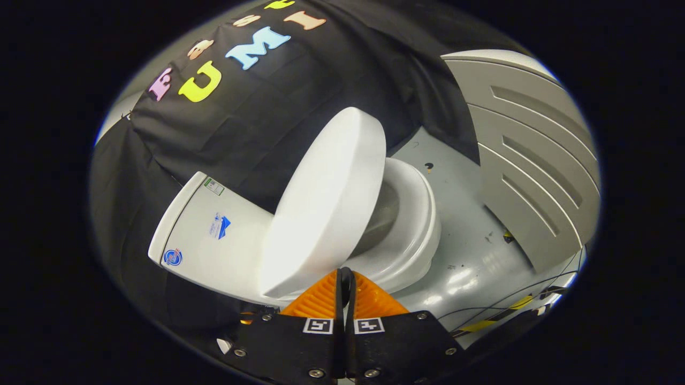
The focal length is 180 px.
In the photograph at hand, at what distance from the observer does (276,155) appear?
974 mm

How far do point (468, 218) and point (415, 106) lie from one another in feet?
2.867

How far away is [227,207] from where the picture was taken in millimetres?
444

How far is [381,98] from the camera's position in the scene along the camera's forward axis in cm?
88.0

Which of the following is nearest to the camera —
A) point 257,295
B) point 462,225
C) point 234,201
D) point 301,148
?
point 257,295

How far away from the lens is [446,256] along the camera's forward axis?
511 millimetres

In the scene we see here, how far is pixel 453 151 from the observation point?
0.783m

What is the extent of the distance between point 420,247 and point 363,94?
99.0 centimetres

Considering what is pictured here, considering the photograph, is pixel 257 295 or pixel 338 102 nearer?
pixel 257 295

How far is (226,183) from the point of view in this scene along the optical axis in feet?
3.167

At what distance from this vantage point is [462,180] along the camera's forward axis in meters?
0.655

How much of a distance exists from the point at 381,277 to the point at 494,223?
53.4 centimetres

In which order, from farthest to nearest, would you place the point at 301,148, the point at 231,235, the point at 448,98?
the point at 301,148
the point at 448,98
the point at 231,235

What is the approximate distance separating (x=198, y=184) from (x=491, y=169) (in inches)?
31.88

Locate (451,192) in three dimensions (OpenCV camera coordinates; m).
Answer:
(0.444, -0.034, 0.655)

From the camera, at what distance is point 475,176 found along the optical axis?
625mm

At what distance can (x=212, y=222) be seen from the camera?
37.0cm

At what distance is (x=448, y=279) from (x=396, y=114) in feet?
3.460

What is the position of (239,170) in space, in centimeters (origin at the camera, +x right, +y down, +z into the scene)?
(-69.3, -21.2, 95.8)

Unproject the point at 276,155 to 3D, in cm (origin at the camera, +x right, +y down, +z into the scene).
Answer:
(-42.8, -30.8, 97.2)

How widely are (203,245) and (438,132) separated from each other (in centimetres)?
123.0

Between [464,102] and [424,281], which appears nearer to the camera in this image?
[424,281]

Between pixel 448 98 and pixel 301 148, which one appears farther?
pixel 301 148
